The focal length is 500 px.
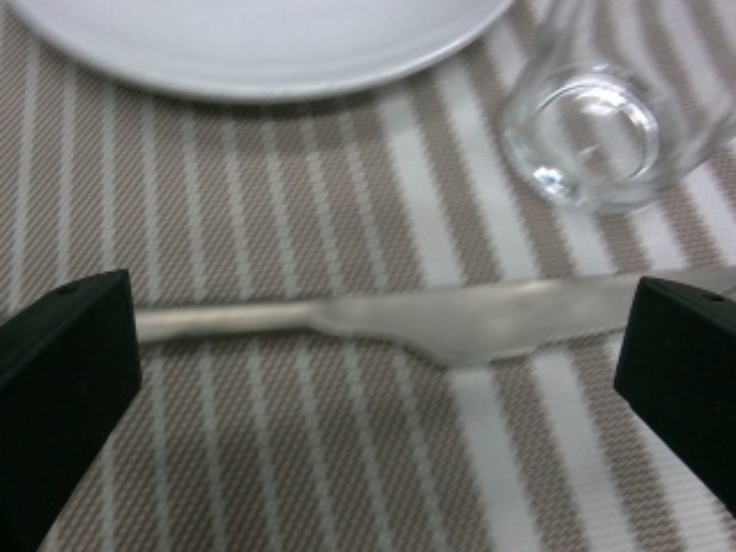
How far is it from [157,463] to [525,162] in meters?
0.138

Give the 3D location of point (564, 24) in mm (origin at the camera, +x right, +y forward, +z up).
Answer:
(72, 189, 93)

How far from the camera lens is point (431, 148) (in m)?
0.162

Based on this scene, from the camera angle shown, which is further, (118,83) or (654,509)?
(118,83)

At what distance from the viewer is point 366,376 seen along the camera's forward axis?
5.16 inches

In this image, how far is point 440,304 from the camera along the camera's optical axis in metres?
0.135

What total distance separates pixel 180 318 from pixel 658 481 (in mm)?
127

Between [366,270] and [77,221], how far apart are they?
0.283 ft

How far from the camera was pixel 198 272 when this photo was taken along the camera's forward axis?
137 millimetres

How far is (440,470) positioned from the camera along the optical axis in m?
0.124

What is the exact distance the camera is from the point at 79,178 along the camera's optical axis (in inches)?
5.71

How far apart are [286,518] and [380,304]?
0.057 metres

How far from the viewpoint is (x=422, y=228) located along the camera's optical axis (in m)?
0.150

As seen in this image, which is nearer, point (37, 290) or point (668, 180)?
point (37, 290)

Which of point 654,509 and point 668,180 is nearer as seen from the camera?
point 654,509

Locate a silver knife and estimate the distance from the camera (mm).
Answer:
(442, 323), 134 mm

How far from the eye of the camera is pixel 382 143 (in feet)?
0.526

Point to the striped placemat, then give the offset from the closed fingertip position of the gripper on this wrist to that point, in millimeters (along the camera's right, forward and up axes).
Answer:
(224,208), offset (-45, 33, 27)

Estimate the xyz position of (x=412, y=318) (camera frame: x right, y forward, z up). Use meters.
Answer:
(0.012, 0.133, -0.011)
